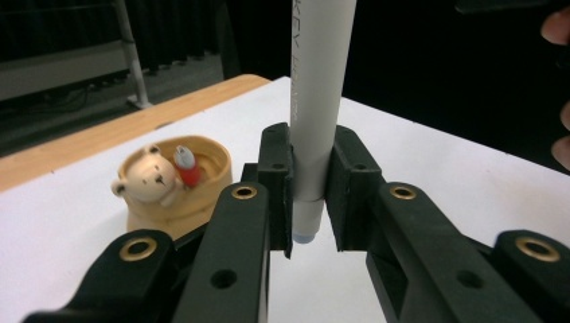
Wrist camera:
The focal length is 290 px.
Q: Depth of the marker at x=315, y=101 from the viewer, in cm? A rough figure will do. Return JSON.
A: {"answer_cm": 8}
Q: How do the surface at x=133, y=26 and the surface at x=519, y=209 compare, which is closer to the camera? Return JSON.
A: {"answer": "surface at x=519, y=209"}
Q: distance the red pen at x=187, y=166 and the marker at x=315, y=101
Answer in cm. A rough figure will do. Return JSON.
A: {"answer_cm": 9}
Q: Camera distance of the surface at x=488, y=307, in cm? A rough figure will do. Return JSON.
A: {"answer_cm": 4}
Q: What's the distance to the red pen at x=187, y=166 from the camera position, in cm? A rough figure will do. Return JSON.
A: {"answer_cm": 15}
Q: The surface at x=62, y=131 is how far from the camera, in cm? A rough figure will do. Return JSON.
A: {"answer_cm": 154}
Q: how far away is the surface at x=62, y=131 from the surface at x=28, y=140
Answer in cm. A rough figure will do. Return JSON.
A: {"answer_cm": 15}
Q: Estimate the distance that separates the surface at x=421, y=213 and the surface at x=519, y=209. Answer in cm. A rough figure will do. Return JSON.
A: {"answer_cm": 32}
